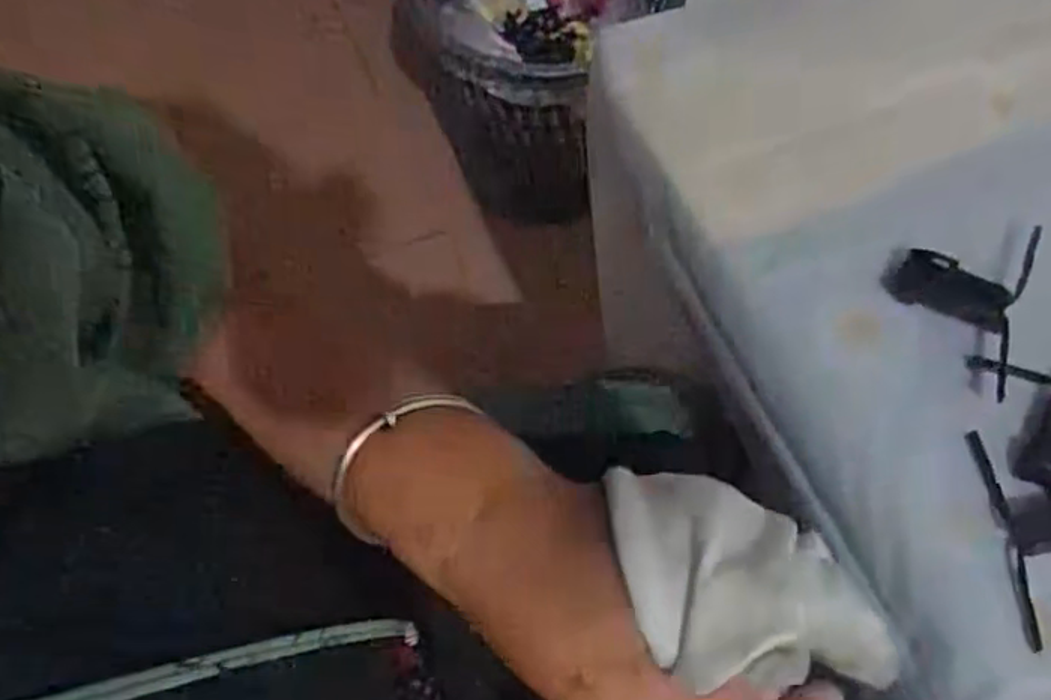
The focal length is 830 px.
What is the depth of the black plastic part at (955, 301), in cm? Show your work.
Opposite edges: (897, 253), (1002, 399)
Physical size ≈ 7.5 cm
Size in the image = √((1002 - 897)² + (399 - 253)²) = 180 px
Distance from the camera = focal length · physical size / size in the image = 830 · 7.5 / 180 = 34.6 cm
